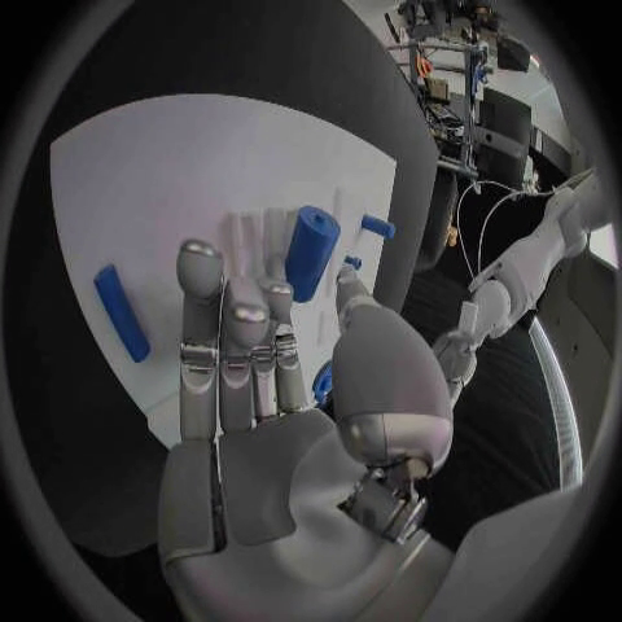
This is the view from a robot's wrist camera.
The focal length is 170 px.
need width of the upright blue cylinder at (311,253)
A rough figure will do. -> ~0.03 m
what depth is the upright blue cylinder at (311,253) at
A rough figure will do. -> ~0.12 m
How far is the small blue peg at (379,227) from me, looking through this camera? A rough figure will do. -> ~0.19 m
